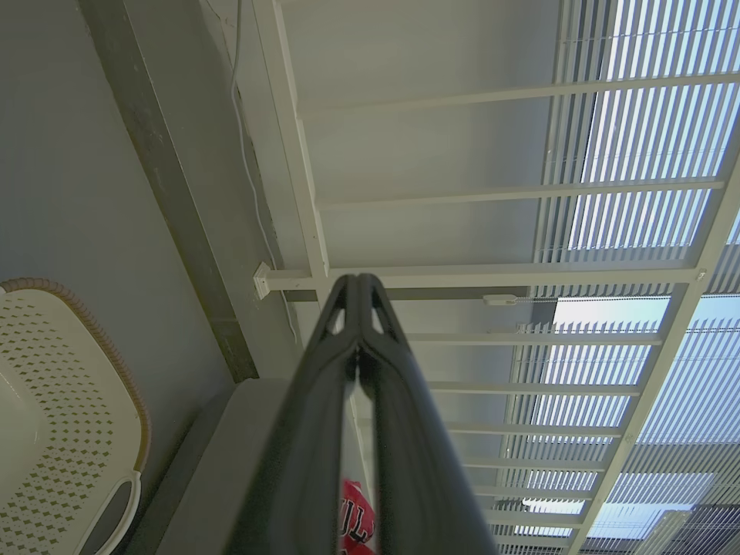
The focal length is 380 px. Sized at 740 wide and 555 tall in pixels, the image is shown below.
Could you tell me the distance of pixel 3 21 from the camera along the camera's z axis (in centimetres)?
38.7

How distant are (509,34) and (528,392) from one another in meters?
0.915

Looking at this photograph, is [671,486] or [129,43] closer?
[129,43]

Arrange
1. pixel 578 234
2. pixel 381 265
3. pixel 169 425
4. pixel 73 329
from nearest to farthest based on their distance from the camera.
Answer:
pixel 73 329 → pixel 169 425 → pixel 578 234 → pixel 381 265

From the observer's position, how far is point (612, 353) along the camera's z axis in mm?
1025

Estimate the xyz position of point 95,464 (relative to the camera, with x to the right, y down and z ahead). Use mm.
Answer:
(-336, 230, 431)

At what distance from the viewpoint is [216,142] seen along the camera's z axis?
0.752 meters

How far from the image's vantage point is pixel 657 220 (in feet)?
2.929

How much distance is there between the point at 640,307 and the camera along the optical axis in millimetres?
985

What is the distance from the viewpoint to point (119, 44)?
0.519m

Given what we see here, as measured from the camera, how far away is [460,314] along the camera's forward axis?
1.205 m

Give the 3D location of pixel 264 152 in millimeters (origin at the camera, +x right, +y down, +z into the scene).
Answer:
(-288, -342, 987)

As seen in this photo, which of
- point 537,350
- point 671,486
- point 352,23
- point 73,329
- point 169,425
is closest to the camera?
point 73,329

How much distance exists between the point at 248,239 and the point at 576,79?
79.2 cm

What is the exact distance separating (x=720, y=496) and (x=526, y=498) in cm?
76.8

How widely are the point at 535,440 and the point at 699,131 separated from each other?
949mm

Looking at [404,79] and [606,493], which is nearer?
[404,79]

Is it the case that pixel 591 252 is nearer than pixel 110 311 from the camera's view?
No

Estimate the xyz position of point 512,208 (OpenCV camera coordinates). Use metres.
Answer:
(0.383, -0.188, 1.035)

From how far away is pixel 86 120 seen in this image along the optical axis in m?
0.512

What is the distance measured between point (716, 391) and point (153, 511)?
1.522 meters

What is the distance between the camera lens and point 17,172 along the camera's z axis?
41.2cm

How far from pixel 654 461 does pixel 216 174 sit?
169.7 centimetres
